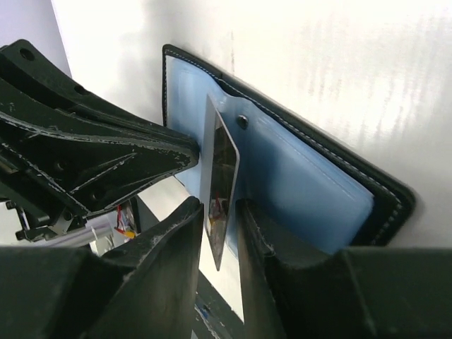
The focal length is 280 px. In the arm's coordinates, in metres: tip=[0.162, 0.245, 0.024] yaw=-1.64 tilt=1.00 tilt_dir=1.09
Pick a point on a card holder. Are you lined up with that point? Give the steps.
Card holder: at (318, 188)
Going straight down, the gripper lands at: (219, 202)
Offset right in the image ~ 0.048 m
Offset up in the image ~ 0.030 m
Image right, in the arm's axes = (cos(yaw), sin(yaw)) = (cos(-1.64), sin(-1.64)) = (-0.069, -0.998)
Image up, in the arm's axes = (-sin(yaw), cos(yaw)) = (0.998, -0.069)
Move = offset right * image right + offset up * image up = 0.048 * (-0.069, -0.998) + 0.030 * (0.998, -0.069) = (0.027, -0.050) m
New position = tip + move = (0.162, 0.245) + (0.027, -0.050) = (0.189, 0.195) m
Distance to move = sqrt(0.027**2 + (-0.050)**2) = 0.057 m
Lined up (within 0.02 m)? 0.057 >= 0.02, so no
